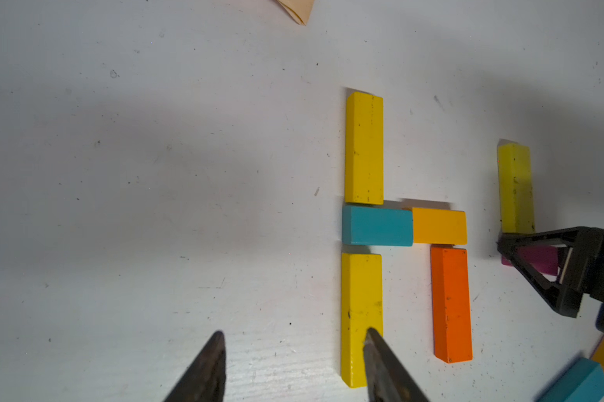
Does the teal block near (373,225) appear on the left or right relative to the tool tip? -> Right.
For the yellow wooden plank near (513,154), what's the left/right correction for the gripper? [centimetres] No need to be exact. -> 23 centimetres right.
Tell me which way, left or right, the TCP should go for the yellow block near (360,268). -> Right.
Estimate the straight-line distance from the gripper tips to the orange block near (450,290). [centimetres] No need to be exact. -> 20 centimetres.
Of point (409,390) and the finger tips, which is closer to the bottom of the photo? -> Point (409,390).
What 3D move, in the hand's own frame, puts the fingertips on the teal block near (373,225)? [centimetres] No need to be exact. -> 7 centimetres right, 3 centimetres down, 12 centimetres forward.
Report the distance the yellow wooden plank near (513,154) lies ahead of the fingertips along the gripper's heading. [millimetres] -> 201 millimetres.
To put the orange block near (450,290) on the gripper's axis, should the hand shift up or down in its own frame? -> Down.
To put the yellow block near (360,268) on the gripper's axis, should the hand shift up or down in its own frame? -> Down.
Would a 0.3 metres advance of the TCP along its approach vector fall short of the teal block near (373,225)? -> No.
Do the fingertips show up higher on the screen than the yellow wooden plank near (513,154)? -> No.
